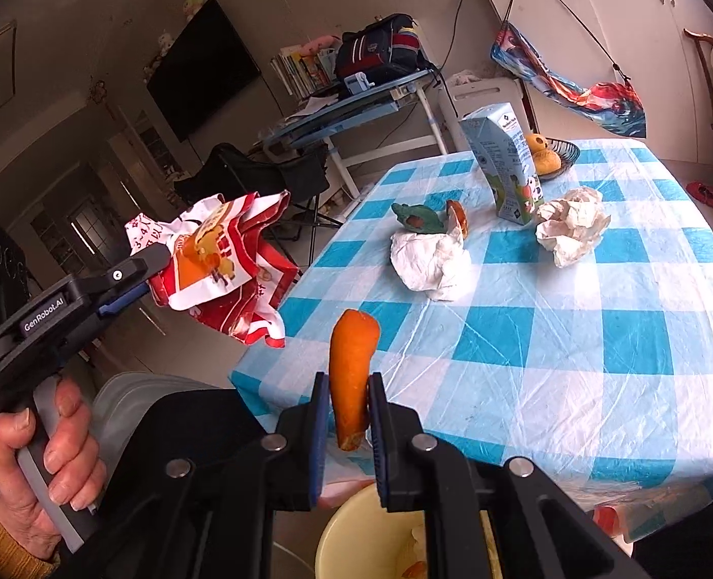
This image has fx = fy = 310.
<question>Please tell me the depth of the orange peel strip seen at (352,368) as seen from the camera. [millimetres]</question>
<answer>About 119mm.</answer>
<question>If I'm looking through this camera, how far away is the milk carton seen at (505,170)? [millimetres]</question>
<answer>About 274mm.</answer>
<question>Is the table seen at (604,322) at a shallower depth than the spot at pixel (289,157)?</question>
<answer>Yes.</answer>
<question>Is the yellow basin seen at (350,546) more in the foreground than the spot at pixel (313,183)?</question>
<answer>Yes.</answer>
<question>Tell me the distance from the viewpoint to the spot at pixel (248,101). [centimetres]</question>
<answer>About 173cm.</answer>
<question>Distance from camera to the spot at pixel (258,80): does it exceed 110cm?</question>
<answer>Yes.</answer>
